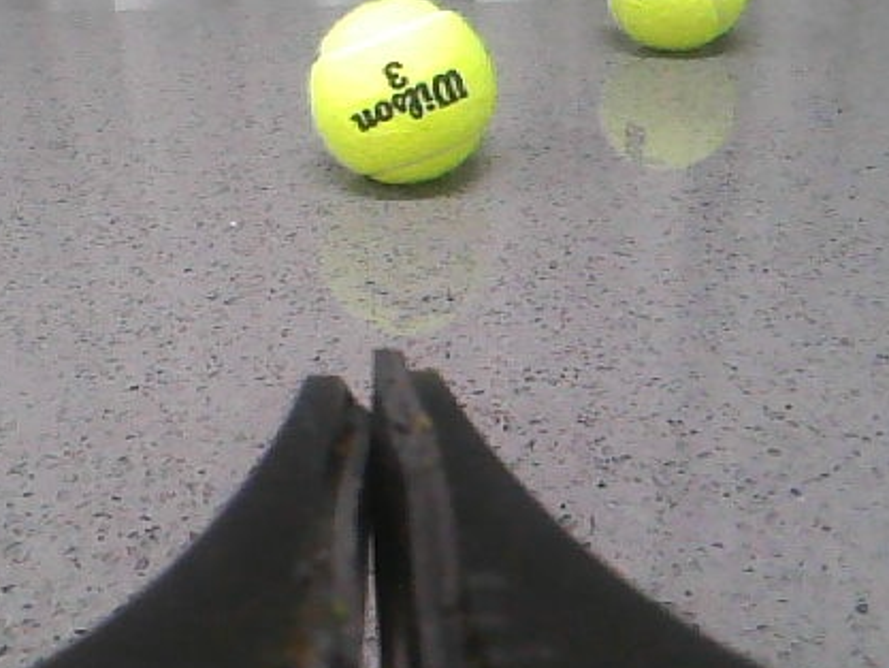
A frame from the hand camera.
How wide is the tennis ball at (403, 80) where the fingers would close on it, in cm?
I'd put it at 6.4 centimetres.

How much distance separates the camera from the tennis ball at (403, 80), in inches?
I'd estimate 13.8 inches.

